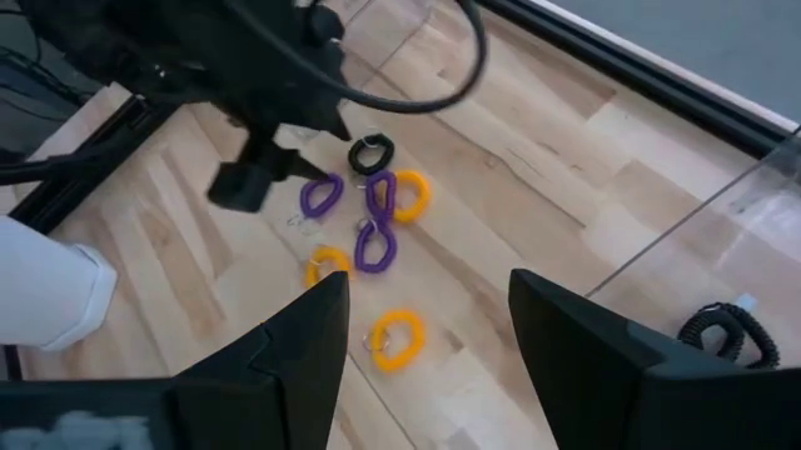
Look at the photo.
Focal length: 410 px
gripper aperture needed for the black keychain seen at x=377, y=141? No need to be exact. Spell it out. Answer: Fifty-one millimetres.
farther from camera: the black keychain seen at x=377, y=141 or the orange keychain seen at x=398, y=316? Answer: The black keychain.
